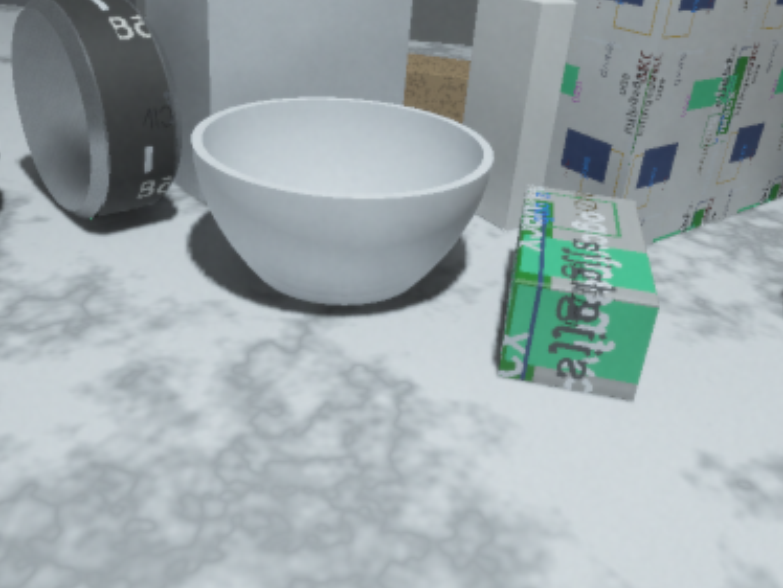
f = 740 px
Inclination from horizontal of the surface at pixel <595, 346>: 90 degrees
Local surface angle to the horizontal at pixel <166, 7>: 90 degrees
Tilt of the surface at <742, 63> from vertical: 0 degrees
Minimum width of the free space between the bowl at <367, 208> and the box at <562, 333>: 1.5 centimeters
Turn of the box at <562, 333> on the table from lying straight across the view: 78 degrees
